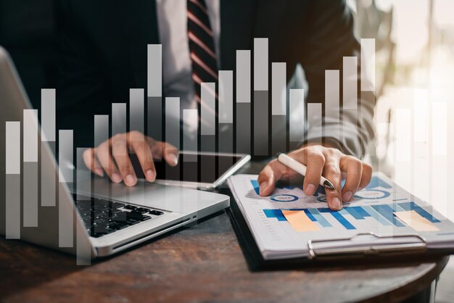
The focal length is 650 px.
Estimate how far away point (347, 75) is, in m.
1.201
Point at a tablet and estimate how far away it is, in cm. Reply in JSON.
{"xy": [195, 169], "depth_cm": 97.2}
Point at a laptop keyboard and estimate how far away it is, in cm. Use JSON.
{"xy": [112, 215], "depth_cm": 74.9}
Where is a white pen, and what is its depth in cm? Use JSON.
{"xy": [302, 169], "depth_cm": 84.2}
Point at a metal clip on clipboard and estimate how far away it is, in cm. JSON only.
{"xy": [365, 248], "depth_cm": 66.3}
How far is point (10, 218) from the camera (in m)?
0.714
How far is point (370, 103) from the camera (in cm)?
108.8
